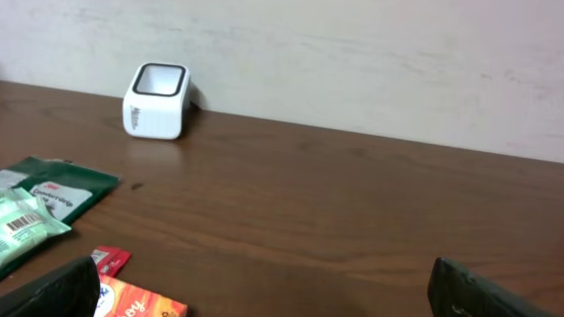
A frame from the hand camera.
**Which way should I jog the tool to line it up with the barcode at 30,218, left or right?
[a] left
[b] right**
a

**Need the left-right offset of the red packet at 111,257 wrt the fingertips.
[a] 14 cm to the left
[b] 14 cm to the right**
a

**Find: distance between gripper tips and the small white scanner.
[a] 163 cm
[b] 44 cm
[c] 105 cm
[d] 68 cm**
b

